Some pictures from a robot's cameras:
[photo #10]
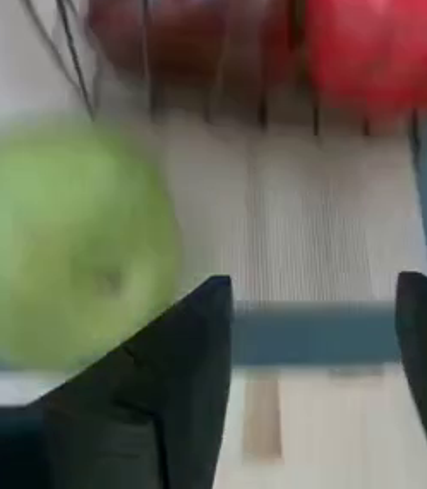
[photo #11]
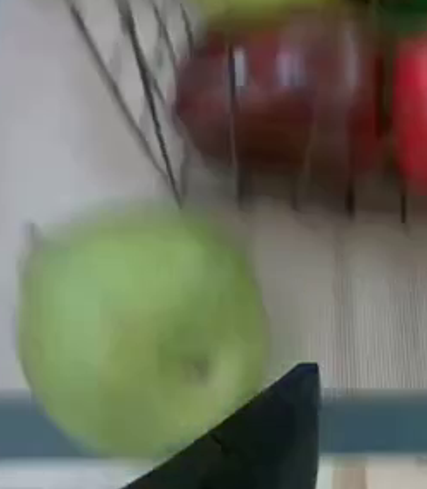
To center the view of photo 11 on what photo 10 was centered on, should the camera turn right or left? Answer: right
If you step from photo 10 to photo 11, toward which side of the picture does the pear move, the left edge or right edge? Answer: right edge
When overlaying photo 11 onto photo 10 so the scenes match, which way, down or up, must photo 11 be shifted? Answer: up
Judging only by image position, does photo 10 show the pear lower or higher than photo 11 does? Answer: higher
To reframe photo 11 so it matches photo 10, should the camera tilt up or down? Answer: down
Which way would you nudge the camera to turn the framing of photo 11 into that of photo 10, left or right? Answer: right
